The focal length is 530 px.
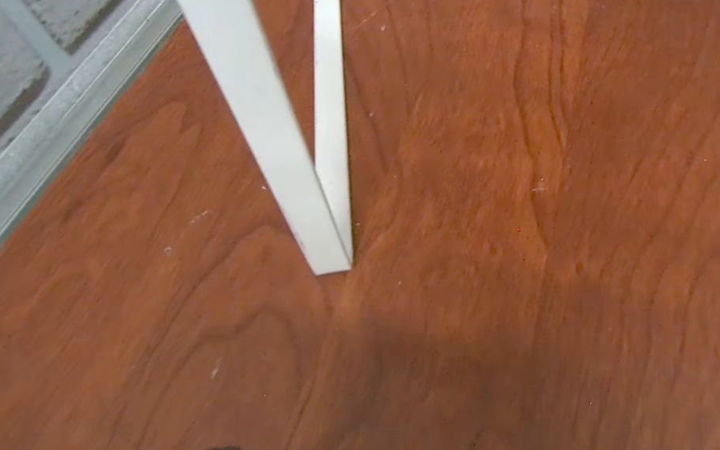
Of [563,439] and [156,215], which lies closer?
[563,439]

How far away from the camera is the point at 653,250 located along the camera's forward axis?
17.1 centimetres

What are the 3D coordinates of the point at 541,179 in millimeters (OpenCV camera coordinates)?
(70, -16, 195)

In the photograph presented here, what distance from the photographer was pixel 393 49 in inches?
9.64

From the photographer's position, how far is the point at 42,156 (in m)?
0.309

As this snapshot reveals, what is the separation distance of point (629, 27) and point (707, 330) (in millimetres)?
141

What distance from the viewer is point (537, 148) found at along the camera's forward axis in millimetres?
203

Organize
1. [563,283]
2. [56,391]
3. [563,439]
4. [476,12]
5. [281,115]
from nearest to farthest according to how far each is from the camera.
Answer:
[281,115]
[563,439]
[563,283]
[56,391]
[476,12]

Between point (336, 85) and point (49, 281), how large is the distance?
12.0cm

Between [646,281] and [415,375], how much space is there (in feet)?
0.272

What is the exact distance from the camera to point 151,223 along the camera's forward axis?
0.224 meters

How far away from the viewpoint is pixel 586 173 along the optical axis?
0.192 m

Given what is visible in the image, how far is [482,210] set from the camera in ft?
0.638

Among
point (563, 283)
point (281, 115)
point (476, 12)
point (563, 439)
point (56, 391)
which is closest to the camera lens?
point (281, 115)

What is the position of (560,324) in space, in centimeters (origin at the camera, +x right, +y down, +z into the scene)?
(6.6, 3.1, 16.8)

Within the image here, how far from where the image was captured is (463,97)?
0.731 feet

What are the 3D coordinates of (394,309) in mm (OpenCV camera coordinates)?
(13, 26, 184)

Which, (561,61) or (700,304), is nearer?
(700,304)

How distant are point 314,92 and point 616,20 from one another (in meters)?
0.146

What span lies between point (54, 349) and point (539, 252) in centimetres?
16.1

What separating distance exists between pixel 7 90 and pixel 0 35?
0.081ft

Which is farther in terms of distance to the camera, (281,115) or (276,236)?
(276,236)

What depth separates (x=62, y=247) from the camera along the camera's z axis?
0.227 meters
